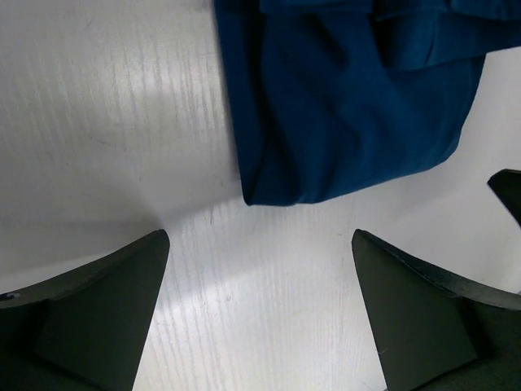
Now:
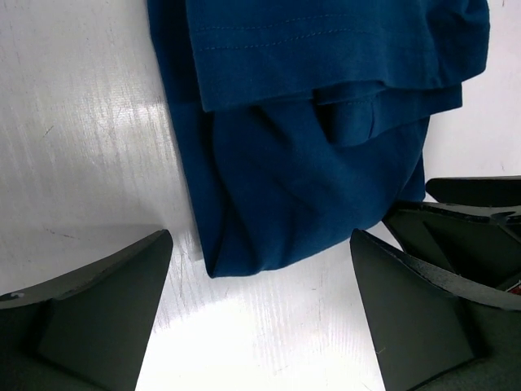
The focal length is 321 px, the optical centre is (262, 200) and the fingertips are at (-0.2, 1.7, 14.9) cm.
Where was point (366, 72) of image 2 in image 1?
out of view
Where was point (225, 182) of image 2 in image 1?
[267, 103]
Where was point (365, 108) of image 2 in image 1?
[427, 27]
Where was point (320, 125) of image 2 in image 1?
[376, 46]
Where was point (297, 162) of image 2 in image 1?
[345, 84]
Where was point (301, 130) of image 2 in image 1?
[356, 48]
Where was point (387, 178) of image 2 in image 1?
[433, 117]
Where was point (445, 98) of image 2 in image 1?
[505, 34]
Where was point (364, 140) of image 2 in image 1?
[420, 66]
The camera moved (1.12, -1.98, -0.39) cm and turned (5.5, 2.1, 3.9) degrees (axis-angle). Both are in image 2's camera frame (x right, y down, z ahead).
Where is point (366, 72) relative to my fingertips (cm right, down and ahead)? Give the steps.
Match in image 1: out of view, so can't triangulate
Depth by eye ≈ 13.3 cm
Right of the camera = (x - centre x) * depth / focal length = (366 - 262) * 13.3 / 321 = 4.3 cm
Down from the camera = (y - centre y) * depth / focal length = (72 - 200) * 13.3 / 321 = -5.3 cm
Offset = (right, down, depth) - fingertips = (4.3, -5.3, 13.3) - (-0.2, 1.7, 14.9) = (4.5, -7.0, -1.6) cm
Between the fingers? no
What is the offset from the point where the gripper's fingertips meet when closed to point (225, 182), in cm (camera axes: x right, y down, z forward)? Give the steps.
Match in image 1: (267, 103)
Lens distortion: small
Corrected for the turn = (267, 103) rotated by (-5.5, -2.1, -3.9) degrees = (250, 136)
Disparity in y = 136 - 182 = -46 px
Pixels from centre = 136 - 200 = -64 px
Depth = (focal length * move down - pixels from centre * move ahead) / disparity = (321 * (-1.98) - (-64) * (-0.39)) / (-46) = (-635.58 - 24.96) / (-46) = -660.54 / (-46) = 14.4 cm
Right of the camera = (x - centre x) * depth / focal length = (225 - 262) * 14.4 / 321 = -1.7 cm
Down from the camera = (y - centre y) * depth / focal length = (182 - 200) * 14.4 / 321 = -0.8 cm
Offset = (right, down, depth) - fingertips = (-1.7, -0.8, 14.4) - (-0.2, 1.7, 14.9) = (-1.5, -2.5, -0.5) cm
Between the fingers? no
